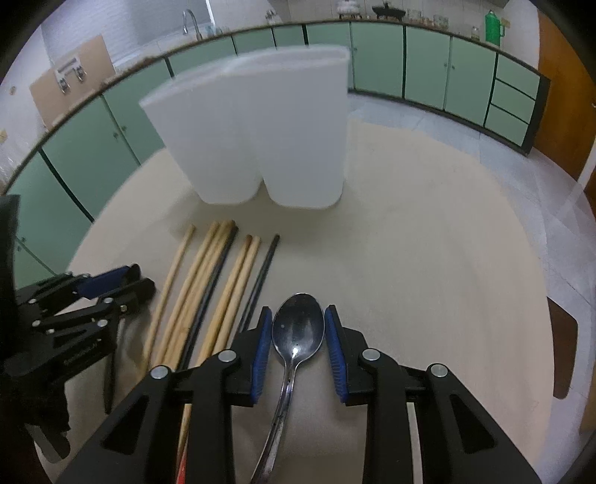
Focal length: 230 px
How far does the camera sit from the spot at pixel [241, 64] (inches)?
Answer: About 4.3 inches from the camera.
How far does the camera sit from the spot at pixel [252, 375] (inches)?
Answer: About 2.8 inches from the camera.
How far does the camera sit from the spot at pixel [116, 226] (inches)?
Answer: About 8.6 inches from the camera.
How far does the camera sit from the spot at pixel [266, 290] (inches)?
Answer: About 5.7 inches from the camera.
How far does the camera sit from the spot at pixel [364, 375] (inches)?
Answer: About 2.8 inches from the camera.
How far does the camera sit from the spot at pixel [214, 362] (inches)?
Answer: About 2.9 inches from the camera.
